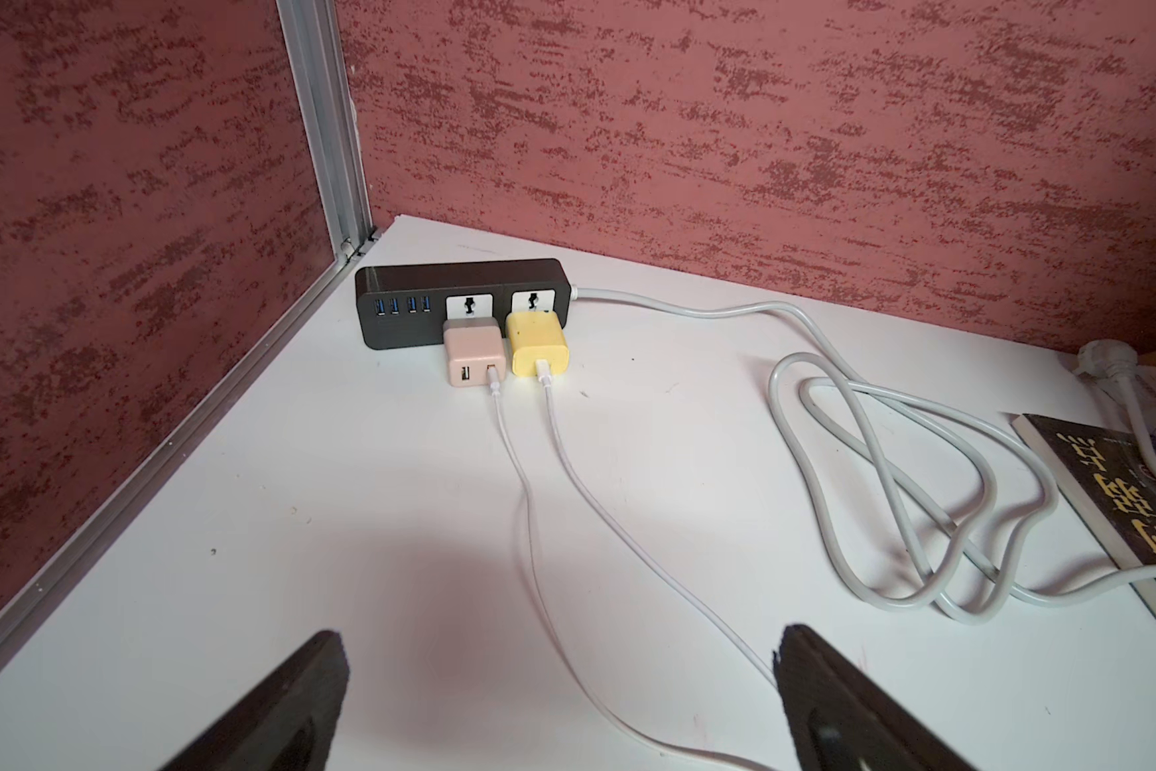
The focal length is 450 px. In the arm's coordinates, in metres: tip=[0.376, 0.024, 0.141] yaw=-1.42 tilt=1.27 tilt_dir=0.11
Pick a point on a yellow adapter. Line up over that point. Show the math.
Yellow adapter: at (537, 341)
Going straight down, the gripper lands at: (517, 762)
Error right in the image ≈ -0.004 m
Error up in the image ≈ 0.227 m
Image right, in the arm's axes = (cos(yaw), sin(yaw)) = (cos(-1.42), sin(-1.42)) = (0.150, -0.989)
Image up, in the arm's axes = (-sin(yaw), cos(yaw)) = (0.989, 0.150)
Move = error right · image right + error up · image up = -0.004 · (0.150, -0.989) + 0.227 · (0.989, 0.150) = (0.224, 0.038) m
Goal = tip + move = (0.376, 0.024) + (0.224, 0.038) = (0.600, 0.062) m
Distance to move = √(0.224² + 0.038²) = 0.227 m
Already lined up (within 0.02 m)? 0.227 ≥ 0.02, so no
